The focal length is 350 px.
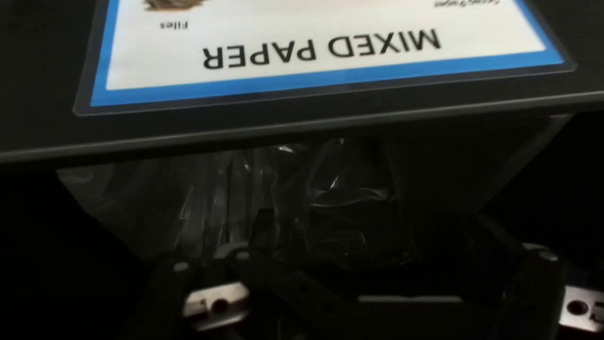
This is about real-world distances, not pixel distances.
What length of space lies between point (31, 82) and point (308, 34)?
16.1 cm

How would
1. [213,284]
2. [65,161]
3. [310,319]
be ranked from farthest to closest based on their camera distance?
[65,161], [213,284], [310,319]

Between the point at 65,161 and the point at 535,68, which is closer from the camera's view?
the point at 65,161

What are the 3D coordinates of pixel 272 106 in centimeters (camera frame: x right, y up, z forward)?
(-1.7, 3.6, 19.0)

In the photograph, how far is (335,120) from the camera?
0.19 m

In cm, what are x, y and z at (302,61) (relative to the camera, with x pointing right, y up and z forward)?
(-0.1, 6.6, 20.7)

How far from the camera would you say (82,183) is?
244 millimetres

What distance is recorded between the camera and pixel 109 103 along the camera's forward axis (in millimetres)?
187

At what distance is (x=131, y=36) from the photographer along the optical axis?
212mm

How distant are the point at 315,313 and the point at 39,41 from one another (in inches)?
9.13

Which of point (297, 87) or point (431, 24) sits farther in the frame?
point (431, 24)

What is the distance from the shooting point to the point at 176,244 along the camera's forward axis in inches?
16.23

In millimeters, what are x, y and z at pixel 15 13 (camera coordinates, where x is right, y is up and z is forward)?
(-180, 99, 217)

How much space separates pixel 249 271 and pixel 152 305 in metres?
0.03

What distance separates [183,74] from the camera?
7.81 inches

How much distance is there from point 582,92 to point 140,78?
0.26 metres

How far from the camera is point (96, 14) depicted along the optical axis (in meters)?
0.22

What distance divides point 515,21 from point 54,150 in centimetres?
28.8

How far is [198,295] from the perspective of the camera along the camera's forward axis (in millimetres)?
103

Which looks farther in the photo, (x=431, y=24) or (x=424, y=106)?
(x=431, y=24)

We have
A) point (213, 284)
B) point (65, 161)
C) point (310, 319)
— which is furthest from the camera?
point (65, 161)

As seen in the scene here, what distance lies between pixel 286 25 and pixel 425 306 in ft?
0.61

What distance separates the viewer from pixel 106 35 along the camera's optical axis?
0.21 m
